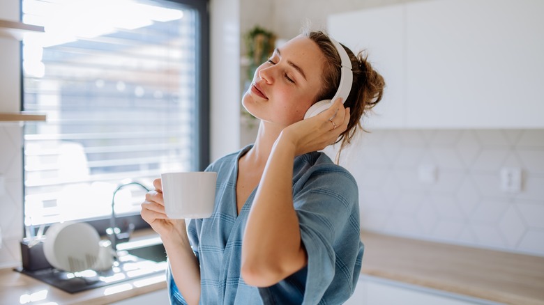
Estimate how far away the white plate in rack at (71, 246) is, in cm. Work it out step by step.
Edges: (43, 246), (99, 246)
Actual size ~ 20.8 cm
Apparent size = 99 - 43 = 56 px
Focal length ~ 510 px
Depth = focal length * actual size / apparent size = 510 * 20.8 / 56 = 189.4 cm
